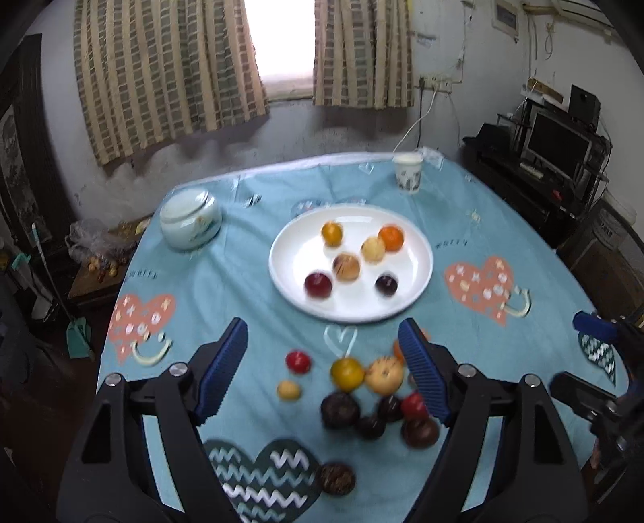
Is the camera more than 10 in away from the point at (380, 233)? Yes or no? Yes.
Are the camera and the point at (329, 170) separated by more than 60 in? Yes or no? No.
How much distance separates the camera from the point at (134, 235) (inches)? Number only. 36.7
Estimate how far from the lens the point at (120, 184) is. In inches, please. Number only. 36.2
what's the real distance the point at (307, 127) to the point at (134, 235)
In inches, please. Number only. 38.1
